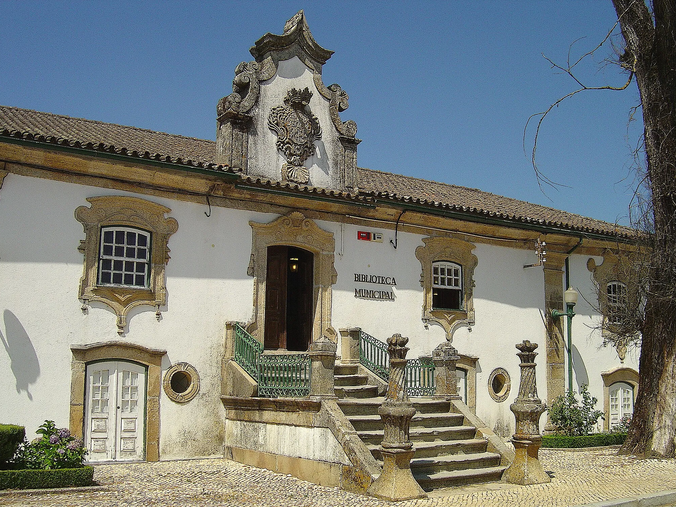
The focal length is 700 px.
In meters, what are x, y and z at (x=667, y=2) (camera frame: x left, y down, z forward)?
(-5.38, -4.09, 11.39)

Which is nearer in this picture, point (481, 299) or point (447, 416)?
point (447, 416)

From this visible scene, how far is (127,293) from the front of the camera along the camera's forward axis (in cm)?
1071

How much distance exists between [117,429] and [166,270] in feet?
8.28

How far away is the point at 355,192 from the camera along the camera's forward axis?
1294 cm

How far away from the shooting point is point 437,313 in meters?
13.8

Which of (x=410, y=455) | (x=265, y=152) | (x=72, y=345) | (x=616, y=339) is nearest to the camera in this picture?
(x=410, y=455)

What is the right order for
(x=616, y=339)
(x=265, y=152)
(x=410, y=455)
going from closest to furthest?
(x=410, y=455), (x=265, y=152), (x=616, y=339)

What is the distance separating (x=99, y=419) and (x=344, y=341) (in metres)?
4.33

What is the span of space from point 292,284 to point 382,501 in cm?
565

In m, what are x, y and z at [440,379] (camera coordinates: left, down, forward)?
(-1.62, 2.00, 11.07)

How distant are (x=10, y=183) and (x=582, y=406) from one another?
12049mm

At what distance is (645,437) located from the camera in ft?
37.2

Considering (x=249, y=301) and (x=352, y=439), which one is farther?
(x=249, y=301)

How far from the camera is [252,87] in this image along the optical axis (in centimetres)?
1245

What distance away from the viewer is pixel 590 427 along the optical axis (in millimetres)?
14293

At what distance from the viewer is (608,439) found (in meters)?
13.8

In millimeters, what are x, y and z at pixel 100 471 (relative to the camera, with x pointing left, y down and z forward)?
(3298, 3023, 9706)

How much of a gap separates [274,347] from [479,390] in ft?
14.5

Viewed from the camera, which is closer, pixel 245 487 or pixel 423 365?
pixel 245 487

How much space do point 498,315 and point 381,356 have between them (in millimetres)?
3992

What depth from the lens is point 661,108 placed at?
38.3 feet

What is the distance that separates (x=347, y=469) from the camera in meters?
8.55
